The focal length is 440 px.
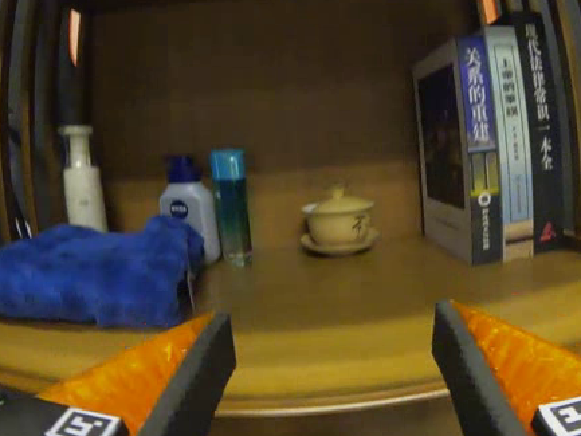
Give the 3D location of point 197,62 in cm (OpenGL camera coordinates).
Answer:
(-12.4, 22.5, -52.6)

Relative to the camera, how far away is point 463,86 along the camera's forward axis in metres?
0.357

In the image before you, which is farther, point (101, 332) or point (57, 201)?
point (57, 201)

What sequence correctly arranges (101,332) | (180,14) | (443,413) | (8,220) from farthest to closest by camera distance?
(180,14), (8,220), (101,332), (443,413)

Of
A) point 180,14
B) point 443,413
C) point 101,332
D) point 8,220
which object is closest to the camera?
point 443,413

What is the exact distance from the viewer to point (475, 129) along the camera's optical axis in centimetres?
36.3

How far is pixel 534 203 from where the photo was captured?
0.373 m

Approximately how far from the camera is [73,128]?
0.449 m

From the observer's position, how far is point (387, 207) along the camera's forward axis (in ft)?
1.843

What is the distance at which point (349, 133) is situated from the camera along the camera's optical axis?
54.3 cm

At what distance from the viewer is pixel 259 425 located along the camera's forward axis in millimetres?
206

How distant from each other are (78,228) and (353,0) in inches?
18.27

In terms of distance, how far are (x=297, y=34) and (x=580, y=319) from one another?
48.7cm

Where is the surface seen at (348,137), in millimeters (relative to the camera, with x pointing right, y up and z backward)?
(73, 116, -544)

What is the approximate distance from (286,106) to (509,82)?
280mm

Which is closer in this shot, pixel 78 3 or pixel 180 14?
pixel 78 3

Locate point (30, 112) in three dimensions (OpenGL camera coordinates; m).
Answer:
(-0.276, 0.111, -0.391)

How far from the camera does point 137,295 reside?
0.941ft

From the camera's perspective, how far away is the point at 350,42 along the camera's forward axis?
0.519 meters

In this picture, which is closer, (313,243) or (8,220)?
(8,220)

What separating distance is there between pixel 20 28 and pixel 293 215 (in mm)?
412

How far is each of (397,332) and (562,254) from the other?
0.209 m

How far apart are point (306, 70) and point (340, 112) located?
75 millimetres
